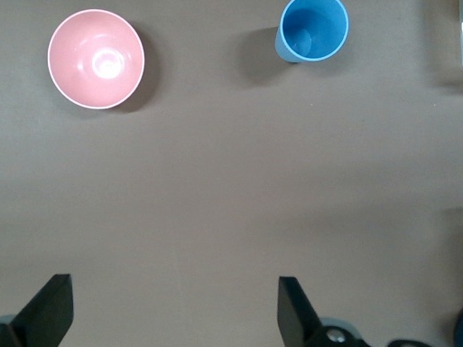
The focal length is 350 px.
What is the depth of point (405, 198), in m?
0.546
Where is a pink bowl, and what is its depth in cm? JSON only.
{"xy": [96, 60], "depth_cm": 52.3}
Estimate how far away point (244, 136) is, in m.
0.541
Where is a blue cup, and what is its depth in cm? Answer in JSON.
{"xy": [312, 29], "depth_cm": 50.1}
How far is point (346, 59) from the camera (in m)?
0.525
